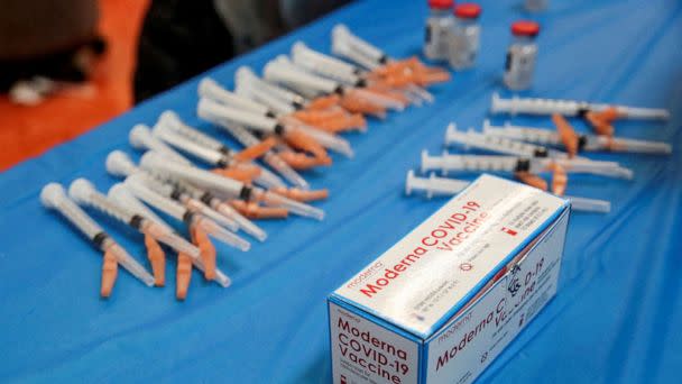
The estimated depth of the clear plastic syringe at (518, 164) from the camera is 591 millimetres.
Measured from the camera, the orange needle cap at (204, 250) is 531 millimetres away.
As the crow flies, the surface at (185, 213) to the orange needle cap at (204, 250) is 35 millimetres.
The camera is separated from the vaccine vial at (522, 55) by 670 millimetres.
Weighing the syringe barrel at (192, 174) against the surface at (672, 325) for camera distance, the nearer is the surface at (672, 325).
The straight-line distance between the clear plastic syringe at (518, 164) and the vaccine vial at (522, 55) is 109 millimetres.
